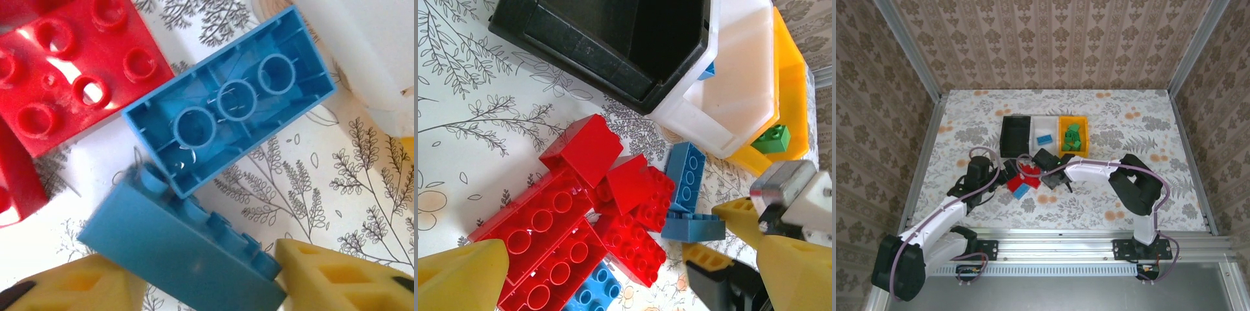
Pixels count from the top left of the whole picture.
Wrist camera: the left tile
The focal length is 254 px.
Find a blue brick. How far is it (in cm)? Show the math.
Position in the image: (187, 259)
Edge pixels: (164, 291), (219, 215)
Size in pixels = √((219 - 164)² + (291 - 215)²) = 94 px
Actual size ≈ 2.7 cm
Distance from the camera = focal length · actual size / size in pixels = 254 · 2.7 / 94 = 7.3 cm
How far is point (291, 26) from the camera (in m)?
0.081
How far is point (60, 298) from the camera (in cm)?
5.8
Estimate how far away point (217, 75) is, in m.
0.082
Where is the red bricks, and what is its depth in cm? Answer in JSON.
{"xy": [70, 70], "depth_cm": 7.0}
